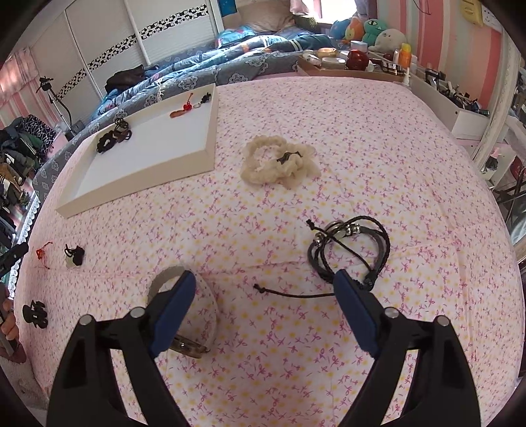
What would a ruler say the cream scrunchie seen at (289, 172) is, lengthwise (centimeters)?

8.0

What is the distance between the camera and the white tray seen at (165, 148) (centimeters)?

28.7

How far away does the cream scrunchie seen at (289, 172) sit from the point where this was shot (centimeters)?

19.3

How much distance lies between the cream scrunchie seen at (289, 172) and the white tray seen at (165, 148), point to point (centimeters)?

21.8

